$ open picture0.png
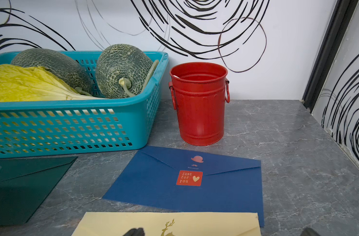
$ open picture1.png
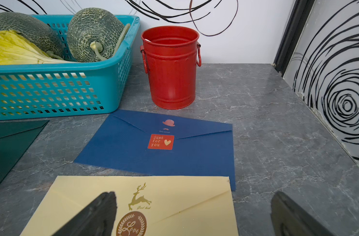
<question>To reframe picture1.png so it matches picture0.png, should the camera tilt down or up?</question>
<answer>up</answer>
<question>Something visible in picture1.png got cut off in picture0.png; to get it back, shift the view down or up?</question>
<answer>down</answer>
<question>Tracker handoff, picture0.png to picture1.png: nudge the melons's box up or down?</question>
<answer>up</answer>
